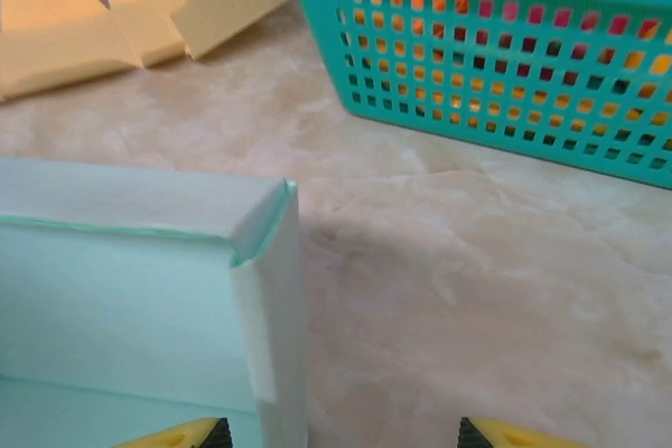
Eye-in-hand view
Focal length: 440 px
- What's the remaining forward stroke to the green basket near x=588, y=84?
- Estimated 15.0 centimetres.
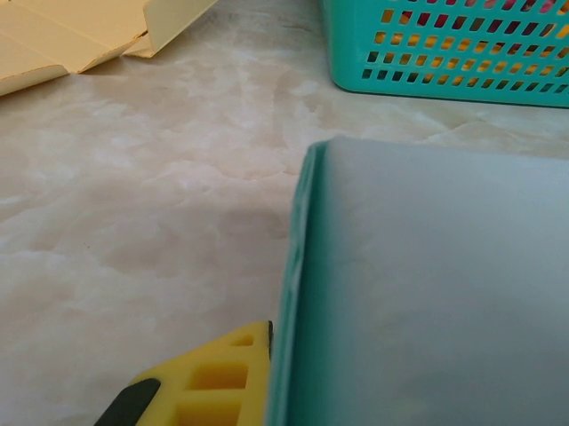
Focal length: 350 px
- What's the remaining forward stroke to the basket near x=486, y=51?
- Estimated 17.1 centimetres.
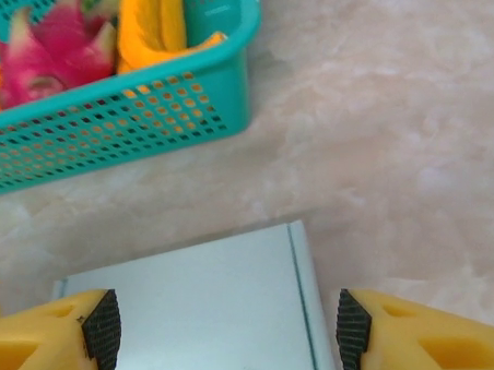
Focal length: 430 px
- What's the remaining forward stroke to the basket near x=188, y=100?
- Estimated 21.6 centimetres.
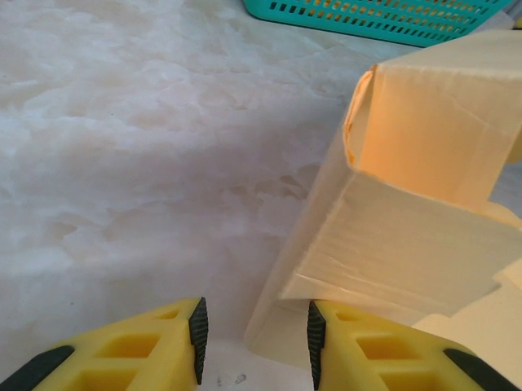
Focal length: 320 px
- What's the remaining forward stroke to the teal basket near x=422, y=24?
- Estimated 34.2 centimetres.
